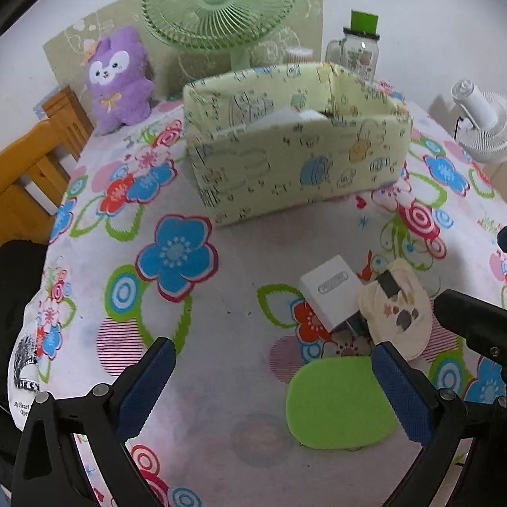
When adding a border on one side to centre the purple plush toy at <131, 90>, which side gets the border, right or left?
left
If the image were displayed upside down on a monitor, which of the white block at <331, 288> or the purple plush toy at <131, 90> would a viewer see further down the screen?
the purple plush toy
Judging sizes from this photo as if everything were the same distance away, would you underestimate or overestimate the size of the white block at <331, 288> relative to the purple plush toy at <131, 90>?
overestimate
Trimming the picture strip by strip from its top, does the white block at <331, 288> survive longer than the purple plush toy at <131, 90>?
yes
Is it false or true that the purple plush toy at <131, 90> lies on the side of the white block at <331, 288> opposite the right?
true
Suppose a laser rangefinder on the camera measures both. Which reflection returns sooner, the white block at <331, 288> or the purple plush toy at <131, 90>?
the white block
